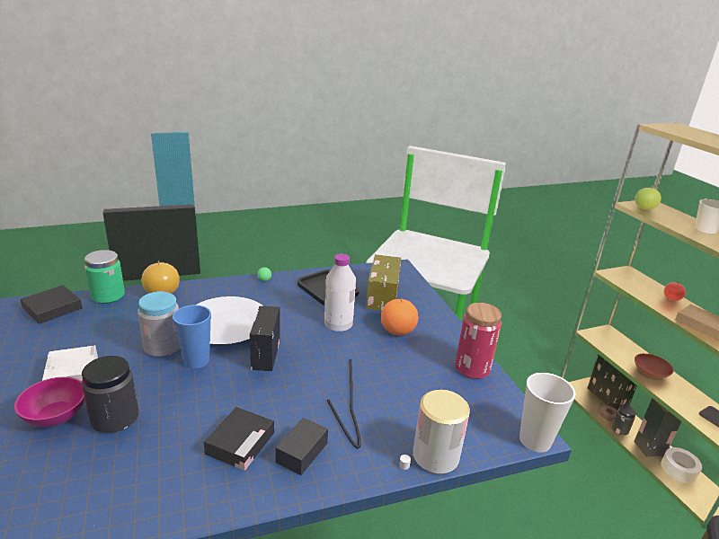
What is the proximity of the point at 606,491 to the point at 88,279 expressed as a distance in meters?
1.723

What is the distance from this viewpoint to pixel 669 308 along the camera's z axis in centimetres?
180.5

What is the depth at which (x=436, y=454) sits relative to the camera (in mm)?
806

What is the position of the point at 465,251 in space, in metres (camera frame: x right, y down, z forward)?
(0.459, -0.080, 2.341)

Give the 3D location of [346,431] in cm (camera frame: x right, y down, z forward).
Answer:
(-2.1, 26.7, 88.7)

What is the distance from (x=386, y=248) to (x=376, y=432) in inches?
57.72

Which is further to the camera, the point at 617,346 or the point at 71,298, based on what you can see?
the point at 617,346

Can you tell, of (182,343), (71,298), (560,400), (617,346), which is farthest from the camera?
(617,346)

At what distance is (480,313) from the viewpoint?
39.05 inches

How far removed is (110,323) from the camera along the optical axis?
3.670 feet

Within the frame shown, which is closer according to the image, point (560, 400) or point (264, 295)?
point (560, 400)

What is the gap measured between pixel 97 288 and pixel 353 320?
1.825 feet

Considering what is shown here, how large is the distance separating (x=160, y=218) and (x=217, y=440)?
83.71 inches

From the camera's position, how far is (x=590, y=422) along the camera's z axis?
6.918ft

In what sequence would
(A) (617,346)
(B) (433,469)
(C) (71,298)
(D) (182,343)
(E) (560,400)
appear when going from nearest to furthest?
(B) (433,469)
(E) (560,400)
(D) (182,343)
(C) (71,298)
(A) (617,346)

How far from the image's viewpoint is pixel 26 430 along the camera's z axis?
85.2 cm

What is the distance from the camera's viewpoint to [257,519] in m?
0.740

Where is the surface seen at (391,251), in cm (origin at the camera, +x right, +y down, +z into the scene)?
(13.6, -7.8, 229.4)

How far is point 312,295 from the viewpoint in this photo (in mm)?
1261

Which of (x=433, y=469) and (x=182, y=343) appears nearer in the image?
(x=433, y=469)

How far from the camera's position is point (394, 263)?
1.274m

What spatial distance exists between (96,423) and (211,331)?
31.0 cm

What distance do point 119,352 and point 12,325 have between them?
0.253 metres
